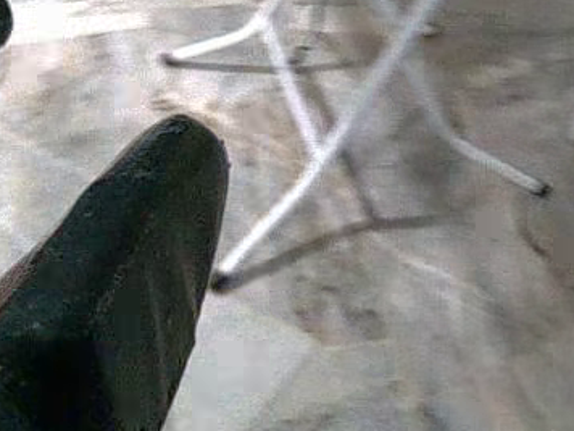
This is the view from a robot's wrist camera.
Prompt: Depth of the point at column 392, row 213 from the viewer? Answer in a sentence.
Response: The distance from the camera to the point at column 392, row 213 is 106.0 centimeters.

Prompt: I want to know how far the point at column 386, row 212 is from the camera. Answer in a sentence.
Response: The estimated depth of the point at column 386, row 212 from the camera is 106.3 centimeters.

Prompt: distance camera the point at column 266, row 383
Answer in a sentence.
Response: The camera sees the point at column 266, row 383 at a depth of 90.6 centimeters.

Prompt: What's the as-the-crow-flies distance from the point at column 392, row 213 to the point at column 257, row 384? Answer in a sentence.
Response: distance from the point at column 392, row 213 to the point at column 257, row 384 is roughly 34.5 centimeters

